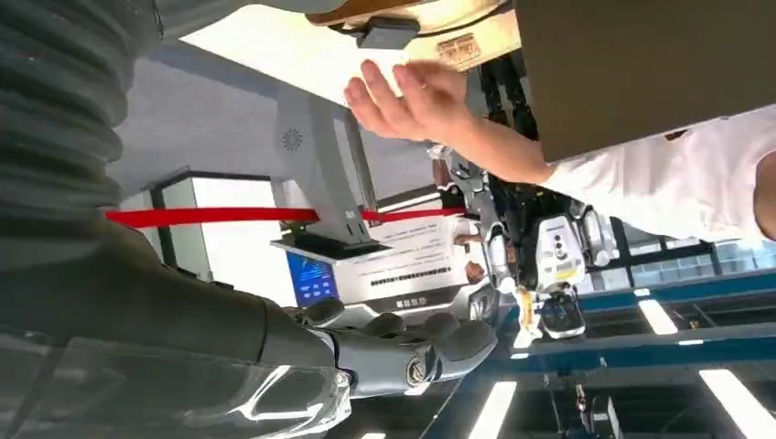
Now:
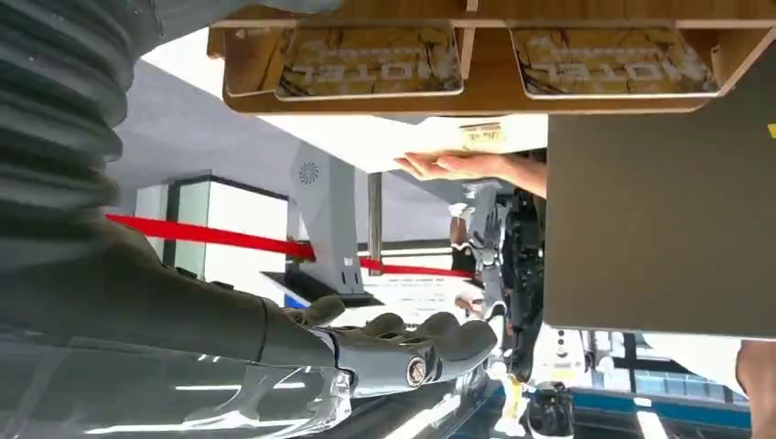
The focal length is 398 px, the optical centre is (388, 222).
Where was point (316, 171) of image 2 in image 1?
[299, 137]
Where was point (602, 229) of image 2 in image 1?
[575, 82]
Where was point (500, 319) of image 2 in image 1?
[499, 239]
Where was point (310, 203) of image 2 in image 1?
[302, 167]
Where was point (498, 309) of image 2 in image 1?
[496, 230]
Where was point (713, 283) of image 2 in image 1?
[660, 96]
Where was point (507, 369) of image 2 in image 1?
[515, 282]
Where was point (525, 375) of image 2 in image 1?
[533, 284]
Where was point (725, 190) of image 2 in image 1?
[659, 28]
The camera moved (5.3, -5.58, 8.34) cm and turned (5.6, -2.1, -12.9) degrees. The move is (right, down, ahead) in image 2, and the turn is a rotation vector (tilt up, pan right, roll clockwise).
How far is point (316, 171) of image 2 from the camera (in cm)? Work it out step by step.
Same point in image 1: (299, 137)
Lens distortion: small
Corrected for the turn = (299, 137) rotated by (-5.6, 2.1, 12.9) degrees = (332, 162)
Parallax in x = 332 - 316 = 16 px
Pixels from centre = 332 - 388 = -56 px
Depth = (focal length × move right - pixels from centre × move ahead) / parallax = (398 × 5.3 - (-56) × 8.34) / 16 = (2109.4 - (-467.04)) / 16 = 2576.44 / 16 = 161.0 cm
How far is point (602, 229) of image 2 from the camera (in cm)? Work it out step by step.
Same point in image 1: (575, 82)
Lens distortion: small
Corrected for the turn = (575, 82) rotated by (-5.6, 2.1, 12.9) degrees = (611, 168)
Parallax in y = 168 - 229 = -61 px
Pixels from centre = 168 - 222 = -54 px
Depth = (focal length × move down - pixels from centre × move ahead) / parallax = (398 × (-5.58) - (-54) × 8.34) / (-61) = (-2220.84 - (-450.36)) / (-61) = -1770.48 / (-61) = 29.0 cm
